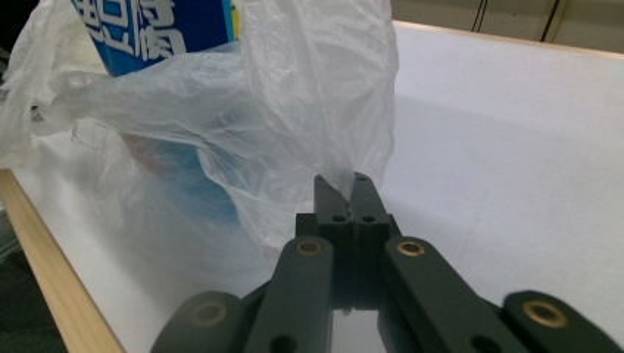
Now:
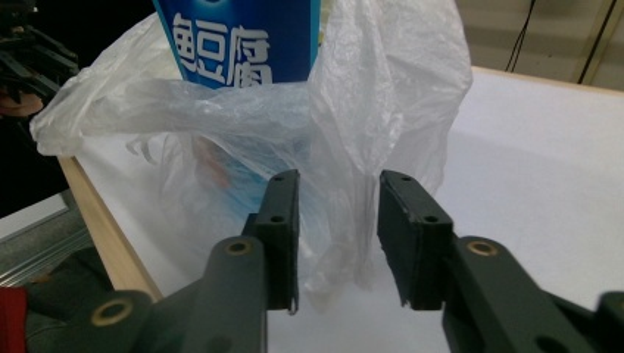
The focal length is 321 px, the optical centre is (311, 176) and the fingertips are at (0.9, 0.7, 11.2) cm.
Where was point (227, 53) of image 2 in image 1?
[130, 16]
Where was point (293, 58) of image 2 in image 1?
[205, 19]
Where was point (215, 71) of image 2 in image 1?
[122, 40]
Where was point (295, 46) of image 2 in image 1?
[203, 4]
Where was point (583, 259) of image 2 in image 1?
[541, 227]
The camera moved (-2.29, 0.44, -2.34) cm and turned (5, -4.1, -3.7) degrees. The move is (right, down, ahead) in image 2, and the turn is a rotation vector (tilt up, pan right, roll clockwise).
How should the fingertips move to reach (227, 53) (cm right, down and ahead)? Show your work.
Match in image 1: (130, 16)
Lens distortion: small
Corrected for the turn = (130, 16) rotated by (-5, 4.1, 3.7) degrees = (174, 45)
Parallax in x = 174 − 227 = -53 px
Pixels from centre = 174 − 311 = -137 px
Depth = (focal length × move right − pixels from centre × move ahead) ÷ parallax = (321 × (-2.29) − (-137) × (-2.34)) ÷ (-53) = (-735.09 − 320.58) ÷ (-53) = -1055.67 ÷ (-53) = 19.9 cm
Right of the camera = (x − centre x) × depth ÷ focal length = (227 − 311) × 19.9 ÷ 321 = -5.2 cm
Down from the camera = (y − centre y) × depth ÷ focal length = (53 − 176) × 19.9 ÷ 321 = -7.6 cm
From the fingertips = (right, down, depth) − fingertips = (-5.2, -7.6, 19.9) − (0.9, 0.7, 11.2) = (-6.1, -8.3, 8.7) cm
Would closing now pinch that exact spot? no
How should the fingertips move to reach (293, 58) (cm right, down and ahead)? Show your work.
Match in image 1: (205, 19)
Lens distortion: small
Corrected for the turn = (205, 19) rotated by (-5, 4.1, 3.7) degrees = (242, 50)
Parallax in x = 242 − 293 = -51 px
Pixels from centre = 242 − 311 = -69 px
Depth = (focal length × move right − pixels from centre × move ahead) ÷ parallax = (321 × (-2.29) − (-69) × (-2.34)) ÷ (-51) = (-735.09 − 161.46) ÷ (-51) = -896.55 ÷ (-51) = 17.6 cm
Right of the camera = (x − centre x) × depth ÷ focal length = (293 − 311) × 17.6 ÷ 321 = -1.0 cm
Down from the camera = (y − centre y) × depth ÷ focal length = (58 − 176) × 17.6 ÷ 321 = -6.5 cm
From the fingertips = (right, down, depth) − fingertips = (-1.0, -6.5, 17.6) − (0.9, 0.7, 11.2) = (-1.9, -7.2, 6.4) cm
Would closing now pinch that exact spot? no
